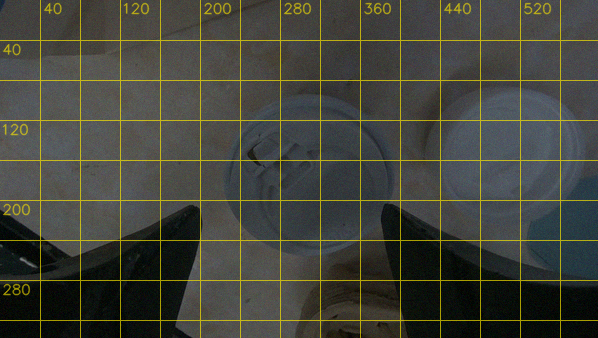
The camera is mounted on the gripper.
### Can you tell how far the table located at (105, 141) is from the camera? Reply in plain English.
The table located at (105, 141) has a depth from the camera of 252mm.

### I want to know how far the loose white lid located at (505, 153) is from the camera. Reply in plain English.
Along the camera's viewing axis, the loose white lid located at (505, 153) is 215mm out.

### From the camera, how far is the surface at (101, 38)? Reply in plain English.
The camera sees the surface at (101, 38) at a depth of 222mm.

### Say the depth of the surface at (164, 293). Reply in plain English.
Looking through the camera, the surface at (164, 293) is about 108mm away.

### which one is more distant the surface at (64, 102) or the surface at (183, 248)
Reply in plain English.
Checking the surface at (64, 102) against the surface at (183, 248), the farther from the camera turns out to be the surface at (64, 102).

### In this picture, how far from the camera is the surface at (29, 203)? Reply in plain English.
The surface at (29, 203) is at a depth of 275mm.

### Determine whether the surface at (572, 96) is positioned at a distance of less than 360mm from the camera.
yes

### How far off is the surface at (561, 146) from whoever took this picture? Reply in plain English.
The distance from the camera to the surface at (561, 146) is 207mm.

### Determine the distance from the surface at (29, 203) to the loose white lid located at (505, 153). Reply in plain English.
The vector from the surface at (29, 203) to the loose white lid located at (505, 153) has a length of 400mm.

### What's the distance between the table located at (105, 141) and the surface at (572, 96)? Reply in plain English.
The straight-line distance between the table located at (105, 141) and the surface at (572, 96) is 376mm.

